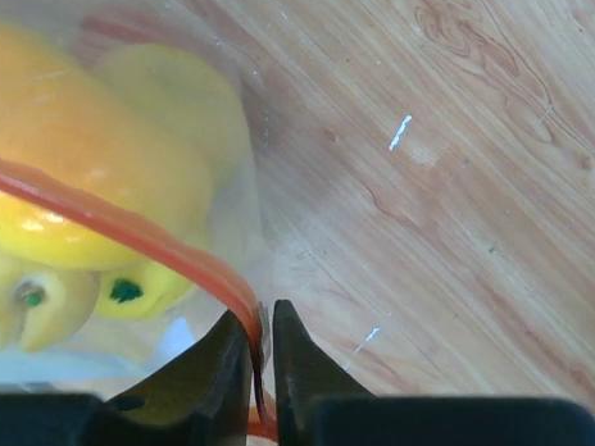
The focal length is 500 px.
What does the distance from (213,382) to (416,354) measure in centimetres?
30.6

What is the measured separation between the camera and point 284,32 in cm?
32.7

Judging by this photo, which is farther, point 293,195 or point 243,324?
point 293,195

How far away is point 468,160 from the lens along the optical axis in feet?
1.143

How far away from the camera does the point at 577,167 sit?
356 mm

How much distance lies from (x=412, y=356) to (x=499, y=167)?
148mm

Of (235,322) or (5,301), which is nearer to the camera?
(235,322)

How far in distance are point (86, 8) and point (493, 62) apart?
26.6 cm

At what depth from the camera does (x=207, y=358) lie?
0.312ft

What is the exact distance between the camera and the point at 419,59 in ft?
1.104

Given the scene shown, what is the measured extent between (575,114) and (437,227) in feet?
0.400

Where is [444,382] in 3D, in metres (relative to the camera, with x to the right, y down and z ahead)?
(0.109, 0.119, 0.368)

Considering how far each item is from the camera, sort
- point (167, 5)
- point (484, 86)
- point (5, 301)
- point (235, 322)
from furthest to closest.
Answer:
point (484, 86) > point (167, 5) > point (5, 301) > point (235, 322)

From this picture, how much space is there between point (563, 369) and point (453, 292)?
4.32 inches

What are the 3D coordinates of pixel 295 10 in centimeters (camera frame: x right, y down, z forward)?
(-0.1, -13.6, 32.6)

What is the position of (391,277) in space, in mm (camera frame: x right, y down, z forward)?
(67, 39, 354)

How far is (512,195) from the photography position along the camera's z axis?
0.354 meters

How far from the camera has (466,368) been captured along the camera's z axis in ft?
1.209

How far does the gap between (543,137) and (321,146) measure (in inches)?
6.11

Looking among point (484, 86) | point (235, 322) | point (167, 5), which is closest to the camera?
point (235, 322)

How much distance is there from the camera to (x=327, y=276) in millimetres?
350

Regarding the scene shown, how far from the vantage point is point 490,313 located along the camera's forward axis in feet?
1.195
